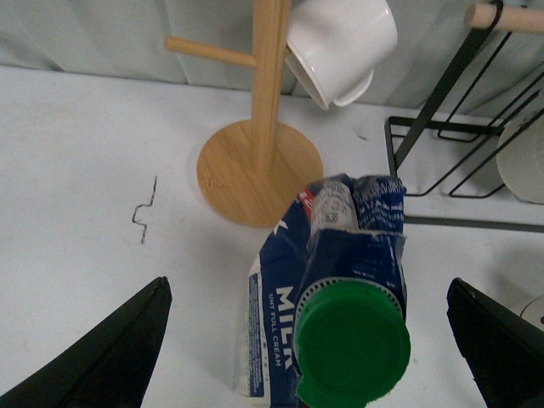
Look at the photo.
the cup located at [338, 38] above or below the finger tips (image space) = Above
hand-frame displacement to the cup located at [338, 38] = Right by 35 mm / up by 56 mm / forward by 167 mm
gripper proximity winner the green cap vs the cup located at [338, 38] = The green cap
